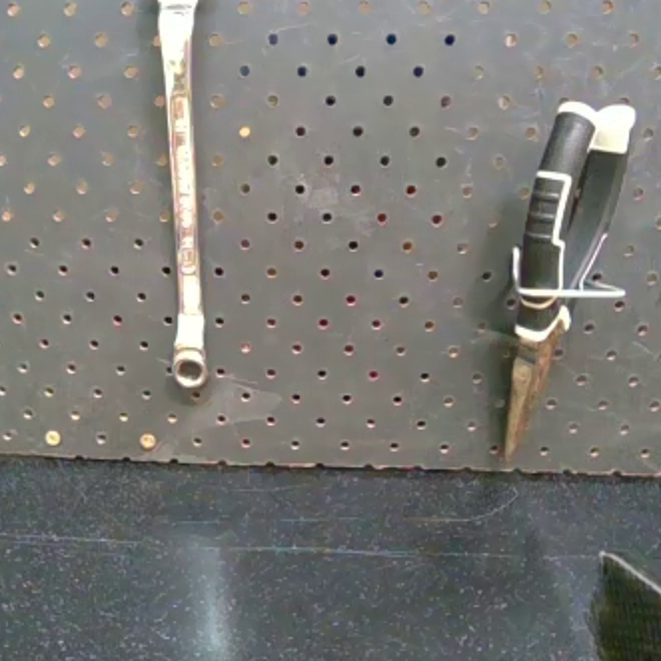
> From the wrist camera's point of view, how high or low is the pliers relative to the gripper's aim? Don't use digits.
up by three centimetres
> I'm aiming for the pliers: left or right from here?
right
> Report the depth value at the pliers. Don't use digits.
twenty-seven centimetres
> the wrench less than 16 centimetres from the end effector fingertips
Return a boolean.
false
